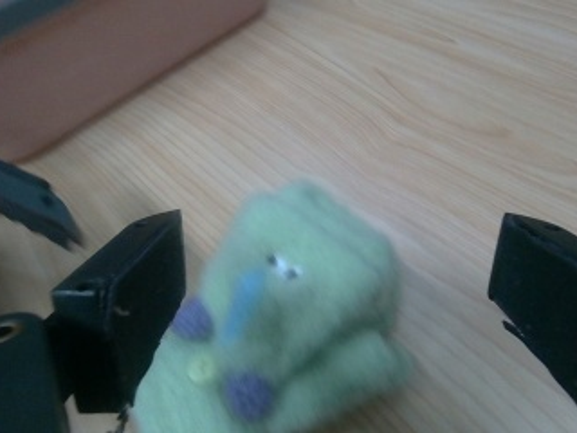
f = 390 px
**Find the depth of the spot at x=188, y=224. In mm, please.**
219 millimetres

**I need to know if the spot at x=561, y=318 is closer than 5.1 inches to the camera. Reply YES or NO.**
YES

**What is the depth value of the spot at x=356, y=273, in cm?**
13.8 centimetres

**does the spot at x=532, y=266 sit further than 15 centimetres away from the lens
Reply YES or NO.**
NO

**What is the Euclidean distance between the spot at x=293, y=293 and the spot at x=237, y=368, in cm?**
3.3 centimetres

